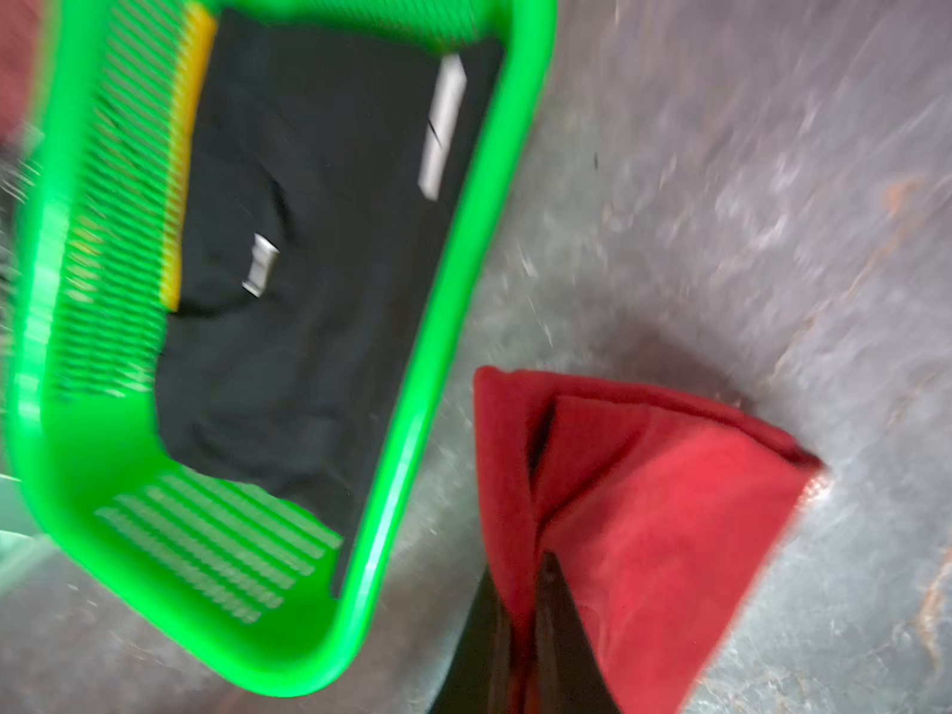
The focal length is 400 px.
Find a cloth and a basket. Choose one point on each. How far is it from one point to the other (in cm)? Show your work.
Cloth: at (281, 368), depth ≈ 25.8 cm
Basket: at (213, 556), depth ≈ 24.8 cm
Difference in the image plane ≈ 11.4 cm
Depth difference = 25.8 - 24.8 = 1.0 cm
Straight-line distance = √(difference in the image plane² + depth difference²) = √(11.4² + 1.0²) = 11.4 cm
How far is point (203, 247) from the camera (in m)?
0.27
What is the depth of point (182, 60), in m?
0.25
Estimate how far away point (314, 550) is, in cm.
26.2
